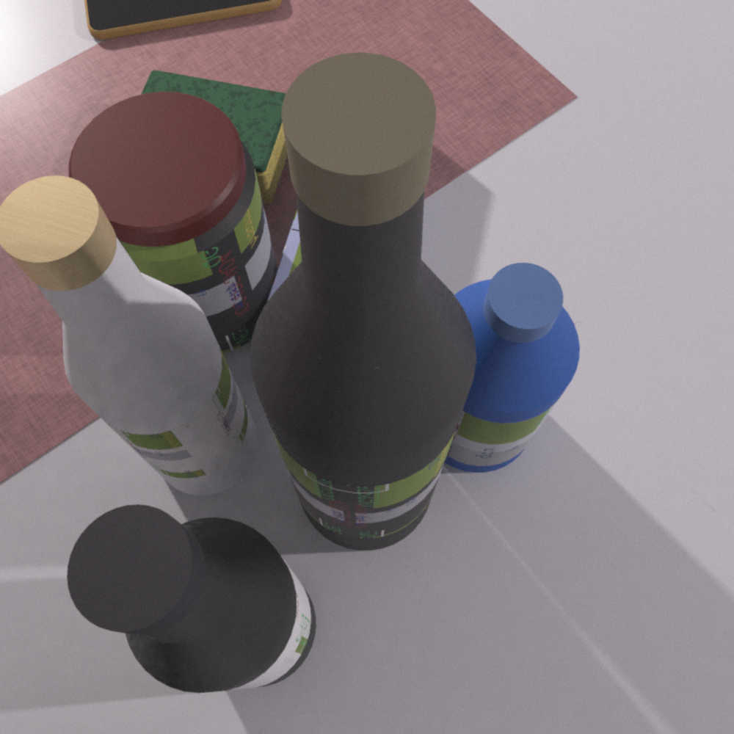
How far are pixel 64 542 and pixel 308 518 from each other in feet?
0.445

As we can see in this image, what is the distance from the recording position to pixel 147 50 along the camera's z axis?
545mm

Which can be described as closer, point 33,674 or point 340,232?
point 340,232

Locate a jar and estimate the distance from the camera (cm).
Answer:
(183, 203), 33.2 cm

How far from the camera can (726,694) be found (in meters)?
0.380

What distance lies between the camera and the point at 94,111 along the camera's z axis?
20.62 inches

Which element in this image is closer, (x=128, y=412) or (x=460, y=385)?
(x=460, y=385)

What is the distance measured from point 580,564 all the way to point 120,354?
0.888 feet

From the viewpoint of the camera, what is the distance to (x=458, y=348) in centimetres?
23.2

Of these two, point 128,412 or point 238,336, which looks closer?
point 128,412

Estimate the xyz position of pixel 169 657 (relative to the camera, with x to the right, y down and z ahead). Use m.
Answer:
(-0.062, 0.090, 0.232)

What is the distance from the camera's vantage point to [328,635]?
0.391 m

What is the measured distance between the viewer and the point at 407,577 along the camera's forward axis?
0.403 metres

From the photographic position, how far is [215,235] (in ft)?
1.138

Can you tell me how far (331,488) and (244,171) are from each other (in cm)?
16.1

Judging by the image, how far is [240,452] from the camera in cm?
39.4

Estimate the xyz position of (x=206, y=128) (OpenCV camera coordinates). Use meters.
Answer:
(-0.075, -0.112, 0.349)

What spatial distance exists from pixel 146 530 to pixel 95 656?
0.248 m
